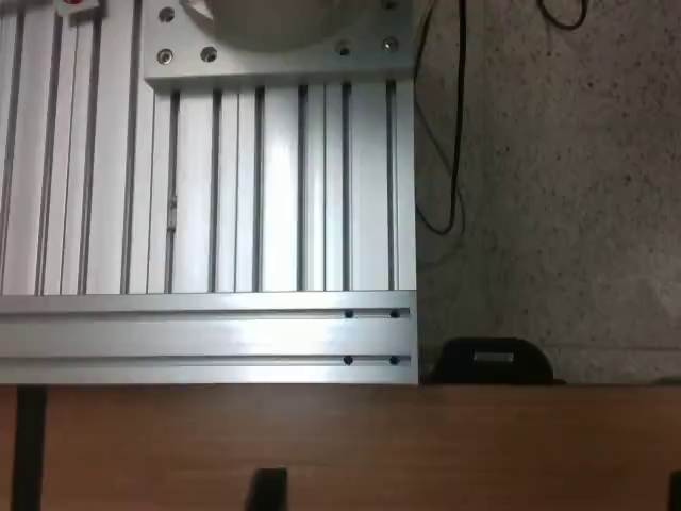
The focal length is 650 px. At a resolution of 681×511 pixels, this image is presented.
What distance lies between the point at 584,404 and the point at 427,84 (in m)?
0.919

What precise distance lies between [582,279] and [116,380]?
37.36 inches

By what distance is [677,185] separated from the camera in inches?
46.66

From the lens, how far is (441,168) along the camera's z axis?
1230mm

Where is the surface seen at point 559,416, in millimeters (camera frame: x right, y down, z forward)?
(150, 109, 448)

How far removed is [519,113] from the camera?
4.040 ft

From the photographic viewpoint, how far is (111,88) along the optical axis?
460 mm

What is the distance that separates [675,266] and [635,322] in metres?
0.122

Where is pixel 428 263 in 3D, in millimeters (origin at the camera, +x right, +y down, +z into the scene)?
(165, 11, 1208)

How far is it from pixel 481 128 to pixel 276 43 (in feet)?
2.898

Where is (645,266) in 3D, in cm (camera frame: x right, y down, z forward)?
(54.5, 1.6, 117.1)

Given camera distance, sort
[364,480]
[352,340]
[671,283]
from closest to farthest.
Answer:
1. [352,340]
2. [364,480]
3. [671,283]

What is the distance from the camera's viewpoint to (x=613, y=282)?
117.2 centimetres

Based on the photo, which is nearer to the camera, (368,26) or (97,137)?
(368,26)

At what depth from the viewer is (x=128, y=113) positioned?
1.492 feet

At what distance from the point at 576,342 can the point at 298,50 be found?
911 millimetres

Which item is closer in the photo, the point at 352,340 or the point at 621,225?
the point at 352,340

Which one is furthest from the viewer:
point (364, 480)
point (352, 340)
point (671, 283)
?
point (671, 283)

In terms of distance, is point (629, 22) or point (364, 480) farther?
point (629, 22)

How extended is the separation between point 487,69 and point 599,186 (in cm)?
30.4

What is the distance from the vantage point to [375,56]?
1.379 feet

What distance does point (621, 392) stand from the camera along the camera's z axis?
17.53 inches

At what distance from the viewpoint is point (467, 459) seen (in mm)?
450
